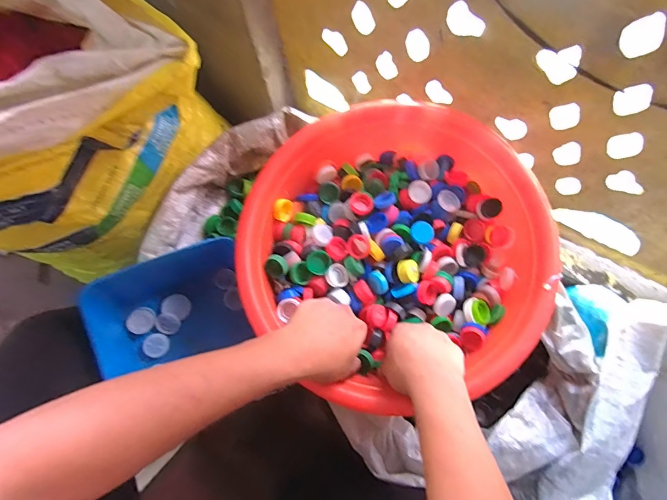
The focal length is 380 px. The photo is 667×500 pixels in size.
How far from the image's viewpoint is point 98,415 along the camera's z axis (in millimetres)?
289

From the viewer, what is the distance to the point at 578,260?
74.4 centimetres

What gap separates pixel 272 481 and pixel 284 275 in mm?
496

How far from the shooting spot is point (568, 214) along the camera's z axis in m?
0.696

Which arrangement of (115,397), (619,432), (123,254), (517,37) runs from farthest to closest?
(123,254) → (619,432) → (517,37) → (115,397)

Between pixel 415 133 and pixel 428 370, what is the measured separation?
0.350 meters

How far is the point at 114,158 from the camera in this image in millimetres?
497

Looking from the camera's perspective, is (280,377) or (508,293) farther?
(508,293)

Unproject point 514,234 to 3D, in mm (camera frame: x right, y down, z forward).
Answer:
(247, -21, 507)

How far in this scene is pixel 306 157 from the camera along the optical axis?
53.6 centimetres

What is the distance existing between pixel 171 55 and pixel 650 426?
852 mm

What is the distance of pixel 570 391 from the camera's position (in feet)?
1.704

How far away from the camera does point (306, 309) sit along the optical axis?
438 millimetres

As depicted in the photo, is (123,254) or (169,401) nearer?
(169,401)

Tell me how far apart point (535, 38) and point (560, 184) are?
0.274 m

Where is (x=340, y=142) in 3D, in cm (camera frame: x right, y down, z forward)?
(1.2, -15.5, 55.1)

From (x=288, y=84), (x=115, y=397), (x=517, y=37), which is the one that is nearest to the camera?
(x=115, y=397)

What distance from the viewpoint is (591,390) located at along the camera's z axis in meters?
0.500

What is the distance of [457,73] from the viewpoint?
50.7 cm

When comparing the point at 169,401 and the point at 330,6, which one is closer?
the point at 169,401

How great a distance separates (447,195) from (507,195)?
0.265 feet

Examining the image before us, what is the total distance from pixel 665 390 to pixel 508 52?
0.574m

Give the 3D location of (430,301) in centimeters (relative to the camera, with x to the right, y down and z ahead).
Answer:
(13.0, 6.9, 50.3)
